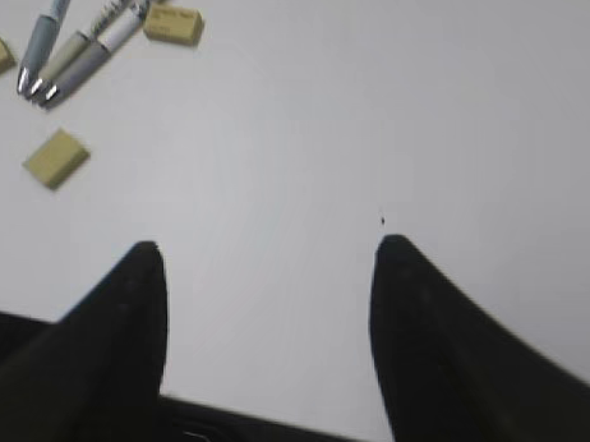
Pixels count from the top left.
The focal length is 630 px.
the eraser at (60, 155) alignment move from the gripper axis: Left 117 millimetres; down 74 millimetres.
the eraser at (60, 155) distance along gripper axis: 233 millimetres.
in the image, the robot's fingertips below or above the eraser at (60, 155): Below.
